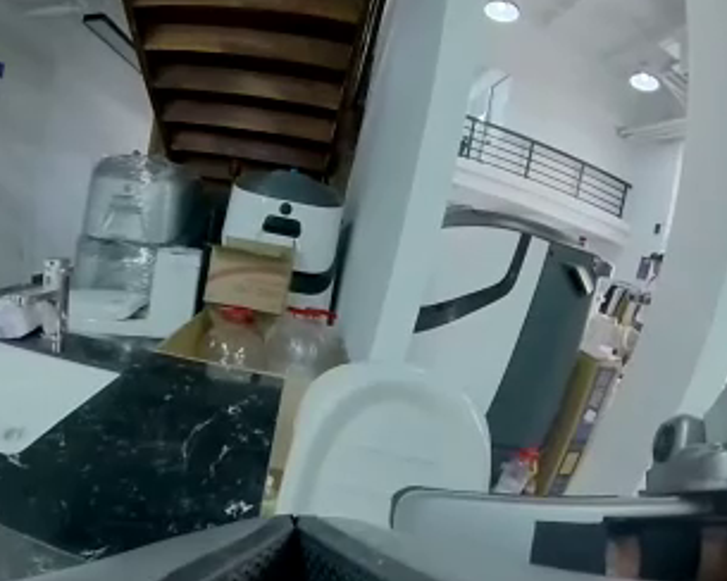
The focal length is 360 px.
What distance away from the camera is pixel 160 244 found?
5.153 feet

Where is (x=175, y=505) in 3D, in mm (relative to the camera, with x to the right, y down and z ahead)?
(-189, 222, 296)

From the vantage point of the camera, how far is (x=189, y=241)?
174.0 cm

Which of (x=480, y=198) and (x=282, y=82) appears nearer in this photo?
(x=282, y=82)

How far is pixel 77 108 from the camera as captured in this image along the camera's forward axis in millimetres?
2594

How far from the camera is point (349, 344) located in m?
1.29

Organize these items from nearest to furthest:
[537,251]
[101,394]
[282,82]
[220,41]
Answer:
1. [101,394]
2. [537,251]
3. [220,41]
4. [282,82]

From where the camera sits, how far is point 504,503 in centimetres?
11.1

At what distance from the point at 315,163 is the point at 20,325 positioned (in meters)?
2.33

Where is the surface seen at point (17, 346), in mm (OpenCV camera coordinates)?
(-674, 90, 508)

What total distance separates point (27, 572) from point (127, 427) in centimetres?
22.4

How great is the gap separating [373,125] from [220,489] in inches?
77.97

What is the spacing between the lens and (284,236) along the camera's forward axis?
1521 millimetres

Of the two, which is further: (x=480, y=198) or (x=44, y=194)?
(x=480, y=198)

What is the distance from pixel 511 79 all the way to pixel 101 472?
739.7 cm

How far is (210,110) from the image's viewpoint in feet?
7.22

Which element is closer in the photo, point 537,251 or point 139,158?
point 537,251

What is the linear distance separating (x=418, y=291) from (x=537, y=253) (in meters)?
0.56

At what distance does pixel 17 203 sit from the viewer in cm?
212.8

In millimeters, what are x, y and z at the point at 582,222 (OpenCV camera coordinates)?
(4383, -1419, 6981)

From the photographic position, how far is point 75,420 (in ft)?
1.20

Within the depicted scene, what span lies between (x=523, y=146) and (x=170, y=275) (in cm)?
755.9

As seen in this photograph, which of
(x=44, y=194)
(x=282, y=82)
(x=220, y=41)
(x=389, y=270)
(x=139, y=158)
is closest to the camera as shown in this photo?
(x=389, y=270)
